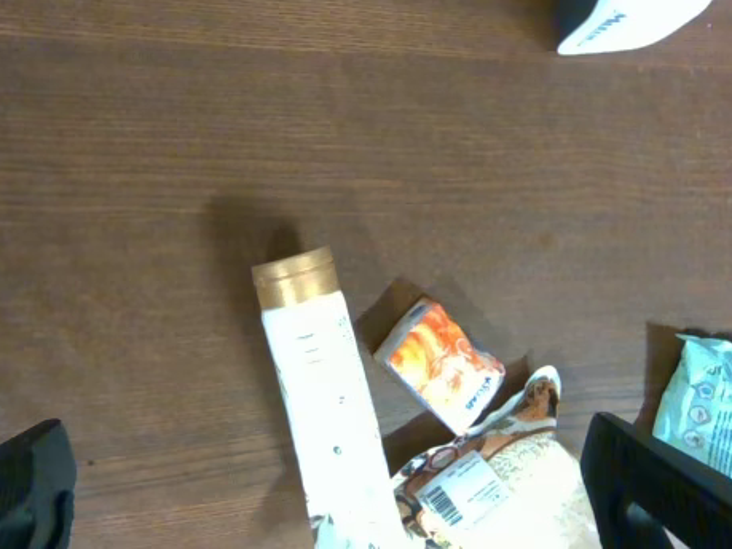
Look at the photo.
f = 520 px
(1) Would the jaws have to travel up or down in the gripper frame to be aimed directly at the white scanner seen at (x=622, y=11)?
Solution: up
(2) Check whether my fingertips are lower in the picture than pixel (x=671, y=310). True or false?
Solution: true
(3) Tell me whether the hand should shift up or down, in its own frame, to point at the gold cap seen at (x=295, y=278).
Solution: down
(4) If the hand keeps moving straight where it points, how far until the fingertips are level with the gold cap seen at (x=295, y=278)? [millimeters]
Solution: 183 mm
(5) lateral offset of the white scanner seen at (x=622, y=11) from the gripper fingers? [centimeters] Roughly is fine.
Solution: 18 cm to the right
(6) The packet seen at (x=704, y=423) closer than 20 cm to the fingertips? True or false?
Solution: false
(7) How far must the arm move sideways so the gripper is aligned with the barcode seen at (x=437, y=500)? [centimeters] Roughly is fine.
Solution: 7 cm to the right
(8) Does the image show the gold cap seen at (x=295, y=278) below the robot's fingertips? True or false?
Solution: false
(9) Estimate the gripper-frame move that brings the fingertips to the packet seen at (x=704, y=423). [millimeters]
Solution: 272 mm to the right, then 198 mm down, then 214 mm forward
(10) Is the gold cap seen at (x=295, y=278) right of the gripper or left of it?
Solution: left
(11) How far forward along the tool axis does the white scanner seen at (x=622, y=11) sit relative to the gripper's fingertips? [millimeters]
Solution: 282 mm
